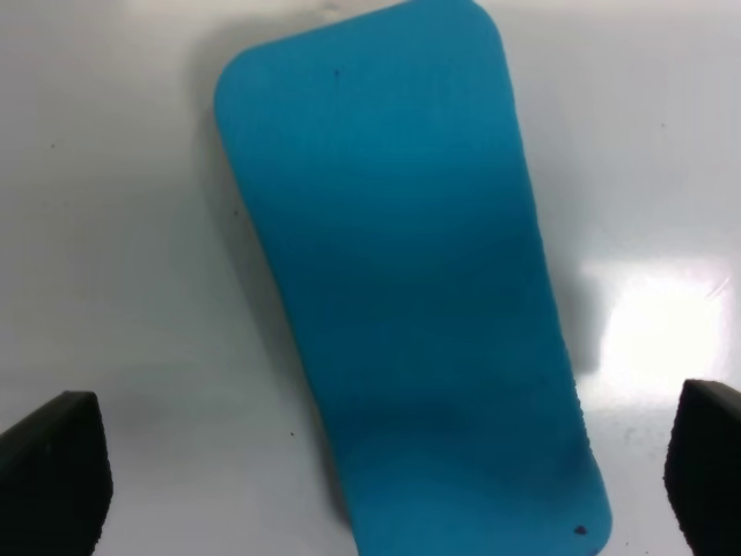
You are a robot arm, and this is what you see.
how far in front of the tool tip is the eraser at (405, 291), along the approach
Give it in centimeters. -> 3.2
